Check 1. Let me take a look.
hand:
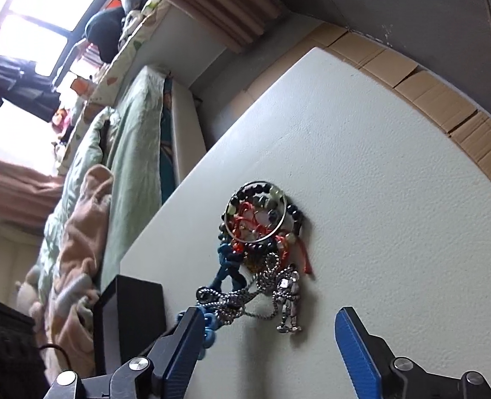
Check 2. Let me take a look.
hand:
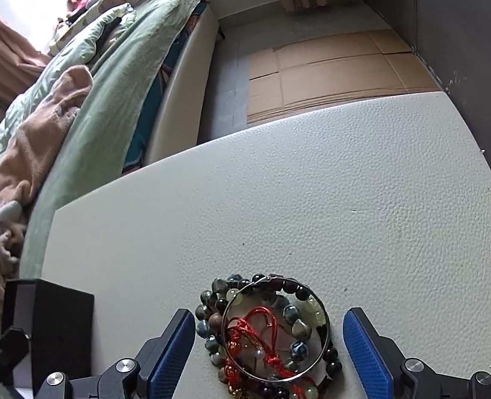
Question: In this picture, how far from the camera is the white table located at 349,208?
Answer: 134 millimeters

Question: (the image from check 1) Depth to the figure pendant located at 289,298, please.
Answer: 156 millimeters

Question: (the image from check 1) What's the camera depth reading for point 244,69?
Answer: 1395 millimeters

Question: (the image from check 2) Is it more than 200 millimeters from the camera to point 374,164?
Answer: no

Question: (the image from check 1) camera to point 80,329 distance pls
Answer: 374 millimeters

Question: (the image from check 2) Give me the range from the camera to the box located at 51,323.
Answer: 140 millimeters

